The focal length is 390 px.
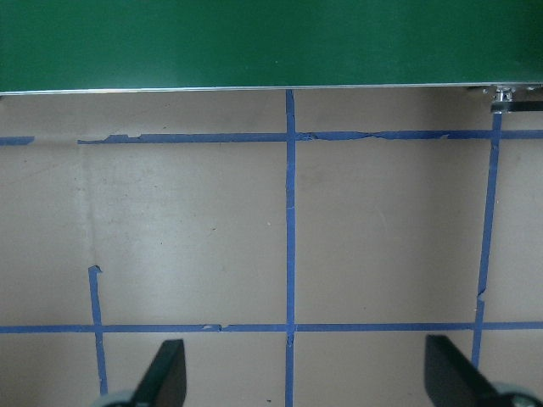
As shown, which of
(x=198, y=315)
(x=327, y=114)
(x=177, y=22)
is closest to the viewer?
(x=177, y=22)

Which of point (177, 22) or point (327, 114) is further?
point (327, 114)

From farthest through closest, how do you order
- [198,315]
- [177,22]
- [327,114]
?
[198,315] → [327,114] → [177,22]

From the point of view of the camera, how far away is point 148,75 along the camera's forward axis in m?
0.377

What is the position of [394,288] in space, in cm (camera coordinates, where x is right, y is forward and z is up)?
(14.9, 49.2, -10.8)

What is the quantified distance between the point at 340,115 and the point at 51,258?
0.394m

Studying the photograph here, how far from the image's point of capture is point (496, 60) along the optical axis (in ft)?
1.229

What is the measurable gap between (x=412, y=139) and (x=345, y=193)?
10.0 cm

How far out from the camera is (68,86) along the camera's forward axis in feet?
1.244

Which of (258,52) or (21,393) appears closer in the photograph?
(258,52)

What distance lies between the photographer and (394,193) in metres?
0.470

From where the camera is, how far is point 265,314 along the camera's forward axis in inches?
19.64

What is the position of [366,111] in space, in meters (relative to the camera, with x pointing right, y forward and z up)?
(0.105, 0.453, 0.106)

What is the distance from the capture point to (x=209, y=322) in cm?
50.1

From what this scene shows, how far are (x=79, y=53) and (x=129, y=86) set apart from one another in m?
0.056

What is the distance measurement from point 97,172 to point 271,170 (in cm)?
20.6

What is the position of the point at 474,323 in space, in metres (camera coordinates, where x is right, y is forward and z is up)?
(0.255, 0.500, -0.154)

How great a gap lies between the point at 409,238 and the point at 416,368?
0.176 meters

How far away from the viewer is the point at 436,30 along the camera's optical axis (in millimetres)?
371

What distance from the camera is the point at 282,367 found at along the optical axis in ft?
1.680

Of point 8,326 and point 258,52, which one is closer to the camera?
point 258,52

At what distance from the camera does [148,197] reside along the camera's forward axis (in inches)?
18.59

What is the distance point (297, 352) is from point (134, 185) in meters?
0.294
